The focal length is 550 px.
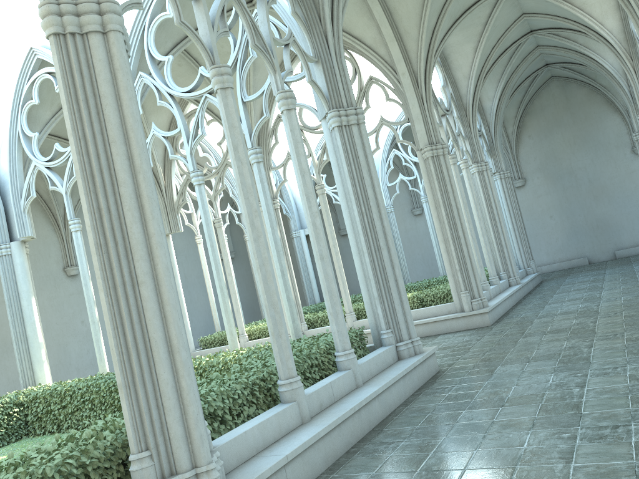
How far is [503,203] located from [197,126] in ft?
42.2

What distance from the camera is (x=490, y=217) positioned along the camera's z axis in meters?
16.1

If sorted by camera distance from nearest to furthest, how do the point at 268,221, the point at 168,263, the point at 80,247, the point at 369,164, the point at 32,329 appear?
1. the point at 168,263
2. the point at 369,164
3. the point at 268,221
4. the point at 80,247
5. the point at 32,329

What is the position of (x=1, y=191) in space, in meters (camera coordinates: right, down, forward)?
(-7.19, -1.09, 12.51)

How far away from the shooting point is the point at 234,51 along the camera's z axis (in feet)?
30.0

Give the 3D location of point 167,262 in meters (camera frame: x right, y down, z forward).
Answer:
(-1.10, 0.17, 4.01)

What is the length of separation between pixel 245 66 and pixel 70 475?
6935mm

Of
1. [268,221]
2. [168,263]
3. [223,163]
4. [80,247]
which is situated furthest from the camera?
[223,163]

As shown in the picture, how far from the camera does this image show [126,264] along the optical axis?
392cm

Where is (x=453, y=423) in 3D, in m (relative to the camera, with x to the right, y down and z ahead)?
(1.33, 1.82, 5.50)

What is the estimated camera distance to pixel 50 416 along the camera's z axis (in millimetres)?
10181

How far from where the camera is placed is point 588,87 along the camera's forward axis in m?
22.2

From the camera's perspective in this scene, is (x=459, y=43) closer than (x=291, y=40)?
No

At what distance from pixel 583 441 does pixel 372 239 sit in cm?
422

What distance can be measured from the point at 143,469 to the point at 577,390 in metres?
4.26

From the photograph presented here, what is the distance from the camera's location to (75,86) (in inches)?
157

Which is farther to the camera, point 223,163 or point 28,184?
point 223,163

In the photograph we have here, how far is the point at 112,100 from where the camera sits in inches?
159

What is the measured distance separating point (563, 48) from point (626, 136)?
18.5ft

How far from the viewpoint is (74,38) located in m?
4.05

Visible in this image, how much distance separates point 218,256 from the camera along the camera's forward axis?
957cm

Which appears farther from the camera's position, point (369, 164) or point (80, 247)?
point (80, 247)

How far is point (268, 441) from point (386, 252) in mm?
3785
